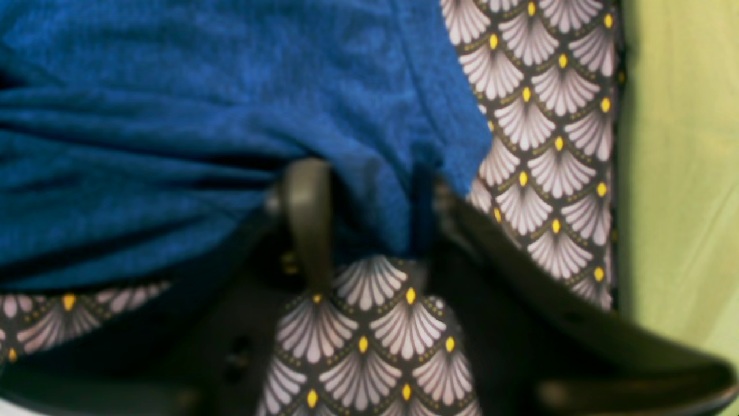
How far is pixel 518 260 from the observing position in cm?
6.9

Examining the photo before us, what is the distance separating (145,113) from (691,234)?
25.9 cm

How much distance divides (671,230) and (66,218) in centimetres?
25.7

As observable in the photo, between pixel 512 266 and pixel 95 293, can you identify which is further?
pixel 95 293

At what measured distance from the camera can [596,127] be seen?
0.15 metres

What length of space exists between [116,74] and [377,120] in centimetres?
7.8

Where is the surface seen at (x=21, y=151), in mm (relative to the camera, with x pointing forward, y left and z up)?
(84, 95, 16)

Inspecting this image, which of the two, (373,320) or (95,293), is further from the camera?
(373,320)

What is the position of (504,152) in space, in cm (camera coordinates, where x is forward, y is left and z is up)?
(14.0, -5.9, 2.5)

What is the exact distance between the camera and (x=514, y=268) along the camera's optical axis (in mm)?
67

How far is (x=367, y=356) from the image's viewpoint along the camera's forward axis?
4.91 inches

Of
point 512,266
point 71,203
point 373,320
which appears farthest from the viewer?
point 373,320

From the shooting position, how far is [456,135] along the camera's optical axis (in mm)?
115

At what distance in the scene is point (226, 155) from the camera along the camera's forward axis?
0.315 feet

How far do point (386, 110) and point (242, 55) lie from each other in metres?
0.05

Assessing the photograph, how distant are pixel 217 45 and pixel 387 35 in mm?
55

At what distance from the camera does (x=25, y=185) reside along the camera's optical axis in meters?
0.09

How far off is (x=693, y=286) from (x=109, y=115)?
0.905 feet

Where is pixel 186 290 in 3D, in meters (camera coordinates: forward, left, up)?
(0.063, 0.037, -0.016)

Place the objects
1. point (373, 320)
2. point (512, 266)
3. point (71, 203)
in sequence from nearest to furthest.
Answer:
point (512, 266) → point (71, 203) → point (373, 320)

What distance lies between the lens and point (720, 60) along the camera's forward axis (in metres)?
0.18

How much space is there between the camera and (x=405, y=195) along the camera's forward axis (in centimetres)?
11.1
